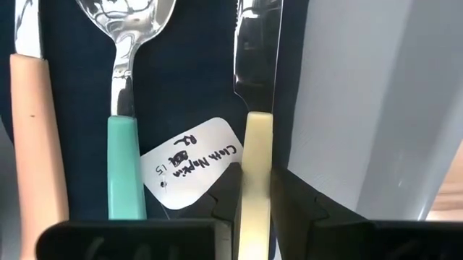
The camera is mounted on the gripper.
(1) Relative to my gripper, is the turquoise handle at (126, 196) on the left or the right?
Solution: left
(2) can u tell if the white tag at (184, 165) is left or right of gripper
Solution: left
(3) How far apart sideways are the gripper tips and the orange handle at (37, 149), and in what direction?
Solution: left by 8.6 cm
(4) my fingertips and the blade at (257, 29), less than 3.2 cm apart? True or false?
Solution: false
